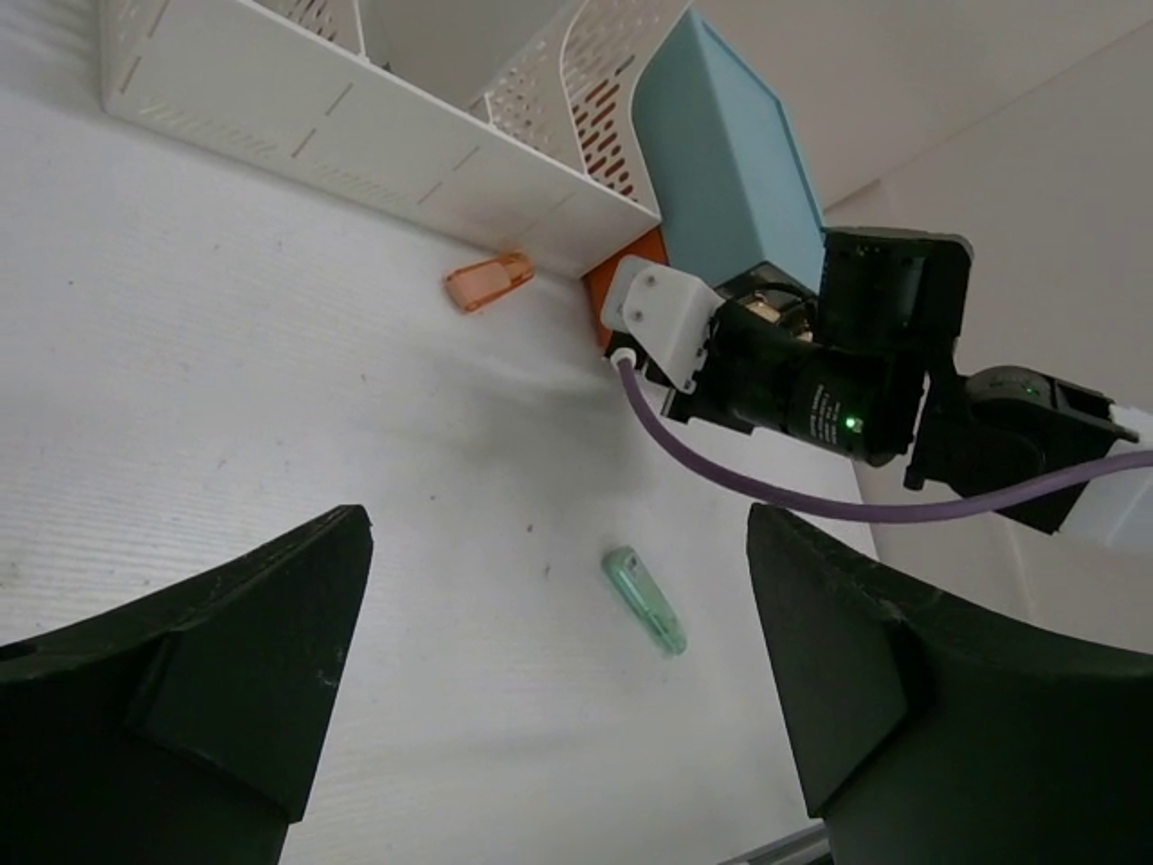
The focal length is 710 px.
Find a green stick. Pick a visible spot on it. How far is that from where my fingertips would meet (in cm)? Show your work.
Where the fingertips would meet: at (553, 520), depth ≈ 14.9 cm
Green stick: at (644, 600), depth ≈ 46.4 cm
Forward = object depth − fingertip depth = 46.4 − 14.9 = 31.5 cm
Right of the fingertips ≈ 4.7 cm
Down from the fingertips ≈ 8.8 cm
Straight-line distance = √(forward² + right² + down²) = √(31.5² + 4.7² + 8.8²) = 33.0 cm
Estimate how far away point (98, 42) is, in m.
0.33
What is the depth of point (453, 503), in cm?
38.8
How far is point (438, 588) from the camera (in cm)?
36.2
